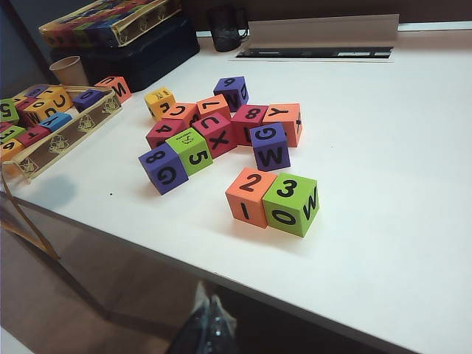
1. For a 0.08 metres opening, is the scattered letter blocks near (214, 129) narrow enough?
Yes.
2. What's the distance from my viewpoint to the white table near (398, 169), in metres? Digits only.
0.456
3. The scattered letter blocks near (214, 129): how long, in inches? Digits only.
2.7
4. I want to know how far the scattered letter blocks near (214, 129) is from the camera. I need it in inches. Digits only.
21.2
